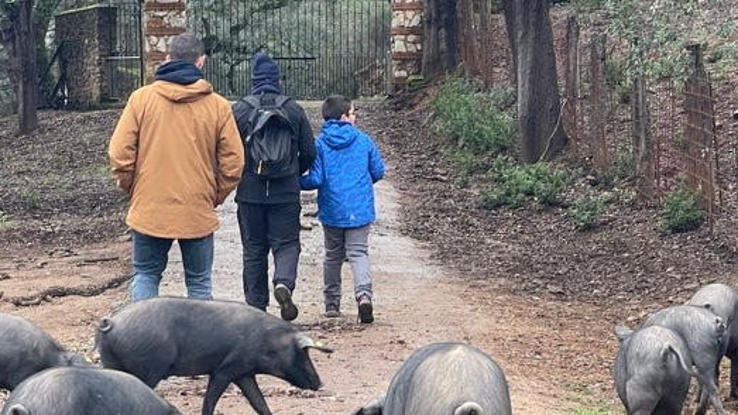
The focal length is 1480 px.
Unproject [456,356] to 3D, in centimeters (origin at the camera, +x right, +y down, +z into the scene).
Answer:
(34, 58, 580)

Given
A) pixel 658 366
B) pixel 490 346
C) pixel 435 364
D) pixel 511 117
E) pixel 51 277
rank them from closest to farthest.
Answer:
pixel 435 364
pixel 658 366
pixel 490 346
pixel 51 277
pixel 511 117

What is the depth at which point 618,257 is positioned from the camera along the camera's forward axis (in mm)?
14487

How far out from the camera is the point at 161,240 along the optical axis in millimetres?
9120

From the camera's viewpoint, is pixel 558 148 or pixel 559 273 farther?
pixel 558 148

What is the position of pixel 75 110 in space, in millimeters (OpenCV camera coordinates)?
(-5611, -1849, 28141)

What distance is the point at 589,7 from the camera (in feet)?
78.9

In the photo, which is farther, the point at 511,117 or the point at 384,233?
the point at 511,117

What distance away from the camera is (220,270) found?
1302cm

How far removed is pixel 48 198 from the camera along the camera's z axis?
19.8 metres

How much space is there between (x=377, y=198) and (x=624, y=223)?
146 inches

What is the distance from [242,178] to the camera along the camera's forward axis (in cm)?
1022

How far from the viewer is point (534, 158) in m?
19.4

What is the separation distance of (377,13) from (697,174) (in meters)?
20.3

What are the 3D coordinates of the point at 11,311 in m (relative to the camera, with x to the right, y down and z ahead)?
(-3.00, 0.87, 12.36)

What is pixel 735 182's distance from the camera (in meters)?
16.1

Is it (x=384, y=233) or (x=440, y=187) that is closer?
(x=384, y=233)

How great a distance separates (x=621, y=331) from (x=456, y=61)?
758 inches

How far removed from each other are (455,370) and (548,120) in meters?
14.1

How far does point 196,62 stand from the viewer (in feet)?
29.9

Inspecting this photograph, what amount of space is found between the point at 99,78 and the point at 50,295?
51.2ft

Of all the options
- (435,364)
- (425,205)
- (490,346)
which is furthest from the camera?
(425,205)

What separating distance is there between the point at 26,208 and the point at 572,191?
7019 millimetres
